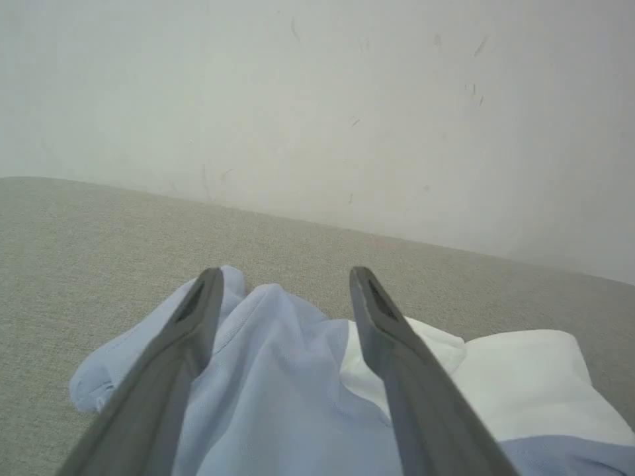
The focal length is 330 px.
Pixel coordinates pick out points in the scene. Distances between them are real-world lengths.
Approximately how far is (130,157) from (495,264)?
24.06 inches

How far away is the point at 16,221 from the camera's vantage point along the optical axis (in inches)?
12.37

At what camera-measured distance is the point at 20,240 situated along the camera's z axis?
0.941 ft

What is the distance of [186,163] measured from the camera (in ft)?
1.845

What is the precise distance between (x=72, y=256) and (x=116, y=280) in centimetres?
5.9

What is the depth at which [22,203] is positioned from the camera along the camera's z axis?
349mm

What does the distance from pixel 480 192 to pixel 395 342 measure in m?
0.598

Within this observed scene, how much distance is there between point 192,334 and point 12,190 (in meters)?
0.459

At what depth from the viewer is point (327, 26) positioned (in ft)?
1.506

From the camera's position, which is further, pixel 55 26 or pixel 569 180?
pixel 569 180

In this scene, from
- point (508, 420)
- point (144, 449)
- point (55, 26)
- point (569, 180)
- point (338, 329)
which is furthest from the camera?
point (569, 180)

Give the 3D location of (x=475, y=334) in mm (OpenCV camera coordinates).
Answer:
(143, 88, 308)

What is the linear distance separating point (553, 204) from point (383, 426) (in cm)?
59.1

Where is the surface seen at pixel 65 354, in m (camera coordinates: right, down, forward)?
(-0.164, 0.076, 0.202)

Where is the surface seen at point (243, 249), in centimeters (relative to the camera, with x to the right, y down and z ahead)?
(-8.0, 1.3, 35.0)

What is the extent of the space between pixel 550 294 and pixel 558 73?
13.20 inches

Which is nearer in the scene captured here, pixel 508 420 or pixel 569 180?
pixel 508 420

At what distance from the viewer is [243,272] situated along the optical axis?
31.1cm

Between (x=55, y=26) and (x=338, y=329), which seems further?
(x=55, y=26)

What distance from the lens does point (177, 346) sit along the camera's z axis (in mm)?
74

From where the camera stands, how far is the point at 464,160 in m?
0.567

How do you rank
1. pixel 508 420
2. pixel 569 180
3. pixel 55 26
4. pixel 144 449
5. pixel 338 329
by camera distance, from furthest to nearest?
pixel 569 180 > pixel 55 26 > pixel 338 329 > pixel 508 420 > pixel 144 449

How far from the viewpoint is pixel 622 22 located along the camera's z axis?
46.0cm
